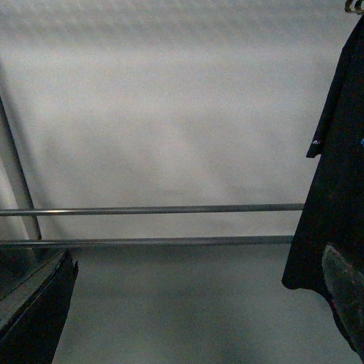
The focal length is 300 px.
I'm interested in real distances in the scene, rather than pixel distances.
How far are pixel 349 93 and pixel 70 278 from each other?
2.194ft

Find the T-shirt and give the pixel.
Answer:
(359, 205)

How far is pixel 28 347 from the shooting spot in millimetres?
71

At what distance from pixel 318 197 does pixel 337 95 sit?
24.1 centimetres

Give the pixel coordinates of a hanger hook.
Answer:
(363, 7)

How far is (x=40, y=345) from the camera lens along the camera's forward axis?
77 mm

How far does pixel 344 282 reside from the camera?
8.9 cm

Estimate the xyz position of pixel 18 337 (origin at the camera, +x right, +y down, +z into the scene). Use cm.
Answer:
(-3.8, 3.6, 6.7)

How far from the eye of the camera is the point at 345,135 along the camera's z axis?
655 millimetres

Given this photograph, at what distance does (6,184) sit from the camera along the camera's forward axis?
4.496ft

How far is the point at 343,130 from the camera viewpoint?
0.654 meters

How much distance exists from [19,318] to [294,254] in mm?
892

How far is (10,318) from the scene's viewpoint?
0.217 ft

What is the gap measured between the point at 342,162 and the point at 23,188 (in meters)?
1.377

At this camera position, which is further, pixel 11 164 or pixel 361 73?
pixel 11 164

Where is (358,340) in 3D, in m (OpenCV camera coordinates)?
(0.049, 0.044, 0.085)

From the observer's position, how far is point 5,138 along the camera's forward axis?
51.97 inches

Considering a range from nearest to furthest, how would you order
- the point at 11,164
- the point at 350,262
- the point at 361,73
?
the point at 350,262
the point at 361,73
the point at 11,164
